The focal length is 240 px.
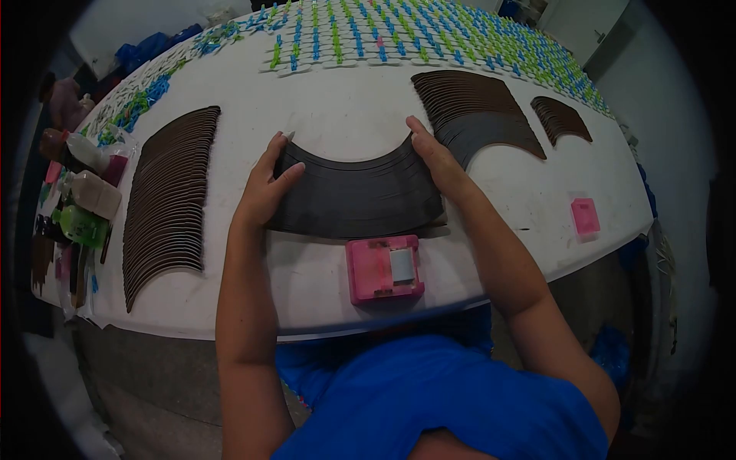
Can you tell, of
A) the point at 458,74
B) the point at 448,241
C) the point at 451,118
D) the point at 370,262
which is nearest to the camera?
the point at 370,262

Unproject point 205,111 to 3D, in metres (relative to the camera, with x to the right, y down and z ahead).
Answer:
(-0.397, -0.297, 0.418)

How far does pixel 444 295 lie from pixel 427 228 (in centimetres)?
11.6

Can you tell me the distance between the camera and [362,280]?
333mm

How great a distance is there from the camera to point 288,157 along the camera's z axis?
0.398 meters

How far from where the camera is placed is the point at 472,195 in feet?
1.108

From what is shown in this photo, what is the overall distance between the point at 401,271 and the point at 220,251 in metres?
0.318

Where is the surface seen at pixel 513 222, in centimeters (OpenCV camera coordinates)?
(29.5, -2.1, 40.7)

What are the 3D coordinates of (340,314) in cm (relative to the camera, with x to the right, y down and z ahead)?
(-4.1, 12.9, 35.0)

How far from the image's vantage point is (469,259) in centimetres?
38.5

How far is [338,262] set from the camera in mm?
373

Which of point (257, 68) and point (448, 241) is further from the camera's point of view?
point (257, 68)

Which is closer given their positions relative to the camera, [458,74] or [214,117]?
[214,117]

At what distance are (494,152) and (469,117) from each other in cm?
9.4

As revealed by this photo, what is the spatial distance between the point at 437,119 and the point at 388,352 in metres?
0.465

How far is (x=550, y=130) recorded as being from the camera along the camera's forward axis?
459 millimetres

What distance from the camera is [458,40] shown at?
21.23 inches

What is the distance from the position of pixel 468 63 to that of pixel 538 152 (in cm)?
32.8

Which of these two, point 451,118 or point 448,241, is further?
point 451,118

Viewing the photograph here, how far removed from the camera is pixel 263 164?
0.325 m

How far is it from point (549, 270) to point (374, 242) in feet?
1.259

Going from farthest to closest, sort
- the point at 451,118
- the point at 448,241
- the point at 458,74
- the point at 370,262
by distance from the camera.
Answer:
1. the point at 458,74
2. the point at 451,118
3. the point at 448,241
4. the point at 370,262

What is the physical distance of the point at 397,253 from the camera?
1.142ft
